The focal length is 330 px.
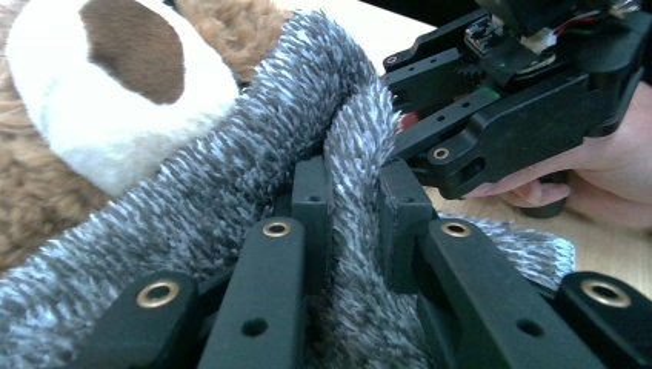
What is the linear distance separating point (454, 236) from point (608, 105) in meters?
0.091

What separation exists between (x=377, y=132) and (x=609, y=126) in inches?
3.46

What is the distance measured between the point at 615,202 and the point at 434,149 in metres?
0.109

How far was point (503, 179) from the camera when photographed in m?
0.134

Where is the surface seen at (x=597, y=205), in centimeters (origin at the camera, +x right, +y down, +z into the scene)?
(13.8, 1.1, 16.7)

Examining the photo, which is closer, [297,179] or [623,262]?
[297,179]

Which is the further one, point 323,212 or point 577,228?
point 577,228

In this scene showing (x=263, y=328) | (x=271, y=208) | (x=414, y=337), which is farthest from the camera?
(x=271, y=208)

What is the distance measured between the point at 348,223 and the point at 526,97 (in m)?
0.077

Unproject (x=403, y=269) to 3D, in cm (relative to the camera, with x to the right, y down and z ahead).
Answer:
(2.0, 2.1, 8.2)

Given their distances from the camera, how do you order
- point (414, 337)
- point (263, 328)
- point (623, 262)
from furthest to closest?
point (623, 262) > point (414, 337) > point (263, 328)

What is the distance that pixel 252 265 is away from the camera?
0.209 feet

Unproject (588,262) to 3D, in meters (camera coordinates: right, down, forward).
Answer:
(0.145, 0.043, 0.181)

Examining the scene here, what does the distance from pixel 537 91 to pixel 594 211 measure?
101 millimetres

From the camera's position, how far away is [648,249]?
7.30 inches

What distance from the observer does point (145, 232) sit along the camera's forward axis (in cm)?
8.6

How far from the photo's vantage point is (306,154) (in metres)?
0.103

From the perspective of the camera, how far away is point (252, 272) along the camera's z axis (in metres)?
0.062

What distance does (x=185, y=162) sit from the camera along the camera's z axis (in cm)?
9.5

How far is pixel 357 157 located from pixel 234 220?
39 mm

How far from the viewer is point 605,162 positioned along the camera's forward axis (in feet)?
0.437

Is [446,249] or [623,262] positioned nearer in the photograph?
[446,249]

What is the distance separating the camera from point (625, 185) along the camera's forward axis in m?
0.142
